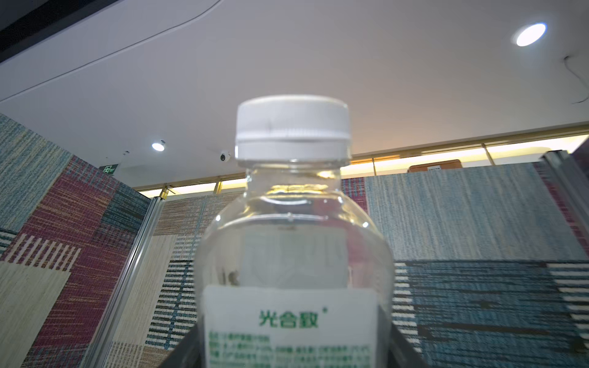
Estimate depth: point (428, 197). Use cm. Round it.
50 cm
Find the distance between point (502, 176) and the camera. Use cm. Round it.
47 cm
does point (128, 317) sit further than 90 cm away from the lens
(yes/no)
No
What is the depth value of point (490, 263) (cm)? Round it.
42 cm
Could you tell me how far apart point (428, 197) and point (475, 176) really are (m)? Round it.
0.11 m
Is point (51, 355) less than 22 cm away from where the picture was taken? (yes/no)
No
